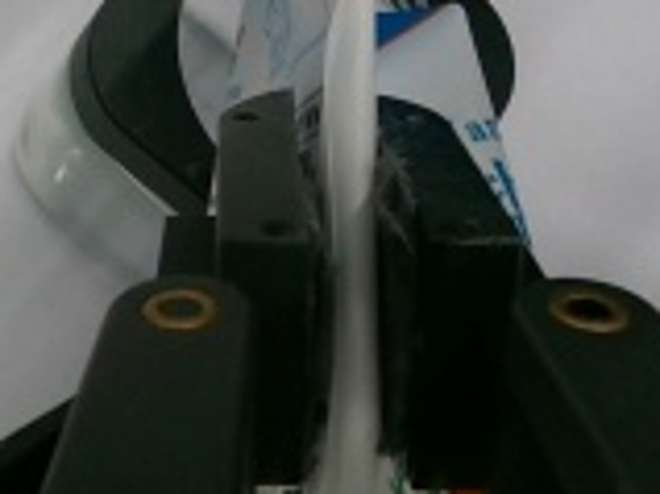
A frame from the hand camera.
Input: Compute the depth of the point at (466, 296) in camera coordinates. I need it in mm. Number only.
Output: 82
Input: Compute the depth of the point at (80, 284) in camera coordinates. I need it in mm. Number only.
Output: 219
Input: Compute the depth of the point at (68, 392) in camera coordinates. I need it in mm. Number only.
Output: 215
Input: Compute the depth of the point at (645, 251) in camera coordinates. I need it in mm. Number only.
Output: 311
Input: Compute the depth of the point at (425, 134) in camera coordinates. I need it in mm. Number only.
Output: 102
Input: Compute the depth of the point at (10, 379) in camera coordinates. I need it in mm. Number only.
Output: 208
